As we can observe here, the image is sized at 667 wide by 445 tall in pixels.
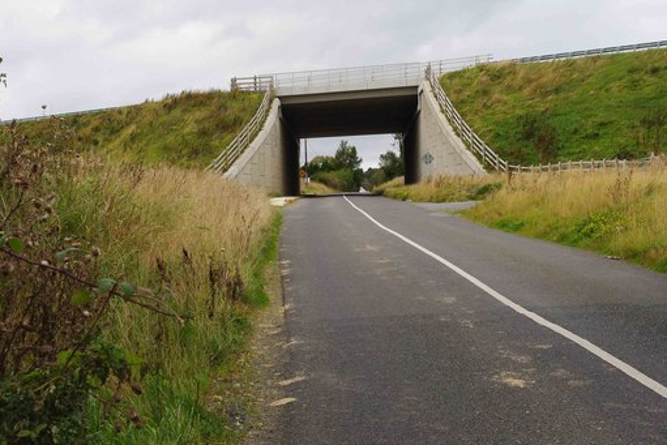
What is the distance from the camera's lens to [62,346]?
3.46 metres

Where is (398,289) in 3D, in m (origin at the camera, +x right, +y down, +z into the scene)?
(0.97, 0.98, 9.40)

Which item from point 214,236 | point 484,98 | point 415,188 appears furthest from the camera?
point 484,98

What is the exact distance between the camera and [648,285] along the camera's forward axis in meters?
9.09

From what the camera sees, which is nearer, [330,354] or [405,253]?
[330,354]

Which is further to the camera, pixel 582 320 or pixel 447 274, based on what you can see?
pixel 447 274

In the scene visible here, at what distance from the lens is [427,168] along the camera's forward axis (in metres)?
44.1

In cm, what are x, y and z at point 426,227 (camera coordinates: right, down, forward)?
(269, 15, 1842)

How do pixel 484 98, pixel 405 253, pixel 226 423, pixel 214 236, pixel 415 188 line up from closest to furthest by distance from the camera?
pixel 226 423
pixel 214 236
pixel 405 253
pixel 415 188
pixel 484 98

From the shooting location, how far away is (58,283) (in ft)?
12.9

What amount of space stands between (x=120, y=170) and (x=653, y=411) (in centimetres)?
766

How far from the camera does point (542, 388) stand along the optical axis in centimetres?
511

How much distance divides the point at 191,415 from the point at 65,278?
1331 millimetres

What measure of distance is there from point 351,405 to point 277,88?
4500cm

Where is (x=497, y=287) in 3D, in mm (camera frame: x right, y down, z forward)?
(2363, 936, 9091)

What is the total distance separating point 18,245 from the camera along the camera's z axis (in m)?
2.57

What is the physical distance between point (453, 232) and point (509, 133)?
2685 centimetres

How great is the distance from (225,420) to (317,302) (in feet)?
13.5

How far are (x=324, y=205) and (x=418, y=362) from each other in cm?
2784

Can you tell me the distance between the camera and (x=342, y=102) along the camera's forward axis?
46305 millimetres

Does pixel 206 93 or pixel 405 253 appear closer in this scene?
pixel 405 253

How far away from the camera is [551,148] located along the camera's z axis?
1471 inches

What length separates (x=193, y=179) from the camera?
15.4 metres
